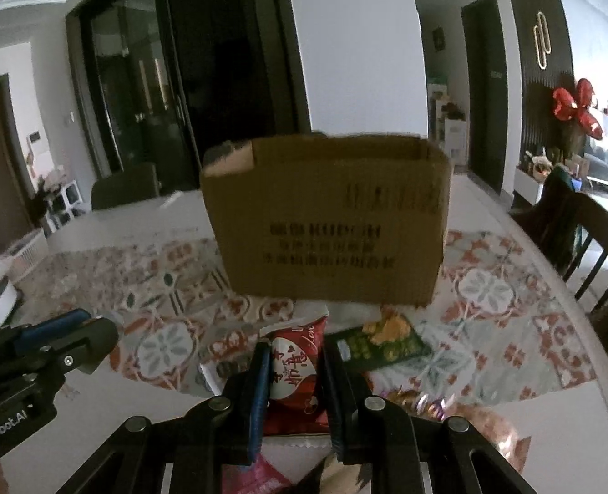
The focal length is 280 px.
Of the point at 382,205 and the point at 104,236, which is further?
the point at 104,236

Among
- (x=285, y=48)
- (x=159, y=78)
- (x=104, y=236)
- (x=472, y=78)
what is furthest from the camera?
(x=472, y=78)

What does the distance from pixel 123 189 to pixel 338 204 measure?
902 millimetres

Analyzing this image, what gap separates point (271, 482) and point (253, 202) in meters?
0.23

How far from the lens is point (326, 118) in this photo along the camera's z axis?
128.7cm

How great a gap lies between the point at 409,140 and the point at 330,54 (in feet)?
3.66

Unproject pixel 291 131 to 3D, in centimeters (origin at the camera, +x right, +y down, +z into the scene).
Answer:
(-6.8, -64.6, 147.2)

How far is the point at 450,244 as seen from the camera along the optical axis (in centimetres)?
36.4

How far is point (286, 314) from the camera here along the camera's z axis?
29.1cm

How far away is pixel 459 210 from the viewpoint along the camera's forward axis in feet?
1.48

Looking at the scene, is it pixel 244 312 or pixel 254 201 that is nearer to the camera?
pixel 254 201

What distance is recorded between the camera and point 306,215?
9.63 inches

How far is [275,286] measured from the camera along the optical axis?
30.3 centimetres

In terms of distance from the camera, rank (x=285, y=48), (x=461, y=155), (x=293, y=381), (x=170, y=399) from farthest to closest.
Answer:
(x=461, y=155) > (x=285, y=48) > (x=170, y=399) > (x=293, y=381)

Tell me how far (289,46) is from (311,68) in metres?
0.16

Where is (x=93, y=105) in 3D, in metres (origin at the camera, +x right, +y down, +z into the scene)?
(-1.465, -1.057, 1.380)

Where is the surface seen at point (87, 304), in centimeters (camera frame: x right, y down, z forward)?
(-35.5, 8.4, 35.2)

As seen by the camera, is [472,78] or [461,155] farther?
[461,155]

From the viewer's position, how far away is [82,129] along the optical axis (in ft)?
4.60

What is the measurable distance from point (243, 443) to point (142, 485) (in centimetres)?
3.0

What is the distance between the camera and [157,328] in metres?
0.29

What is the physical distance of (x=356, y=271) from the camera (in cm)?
26.6

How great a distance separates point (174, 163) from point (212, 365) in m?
1.72
